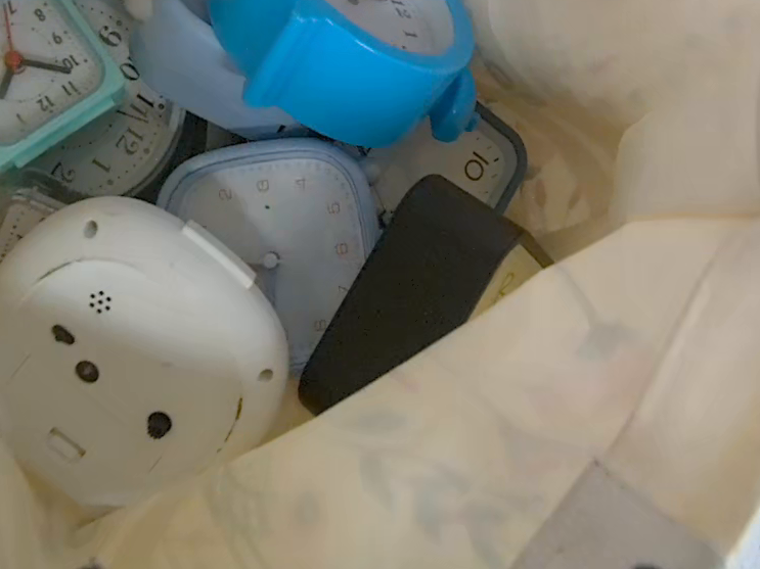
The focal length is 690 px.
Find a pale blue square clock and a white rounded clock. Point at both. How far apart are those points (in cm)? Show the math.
Pale blue square clock: at (270, 224), depth ≈ 26.6 cm
White rounded clock: at (121, 351), depth ≈ 21.9 cm
Offset in the image plane ≈ 5.5 cm
Depth offset = 26.6 − 21.9 = 4.7 cm
Total distance = √(offset in the image plane² + depth offset²) = √(5.5² + 4.7²) = 7.2 cm
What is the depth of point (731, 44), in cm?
21.9
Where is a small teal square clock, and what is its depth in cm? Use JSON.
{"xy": [15, 60], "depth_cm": 25.5}
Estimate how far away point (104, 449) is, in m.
0.22
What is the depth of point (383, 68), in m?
0.24
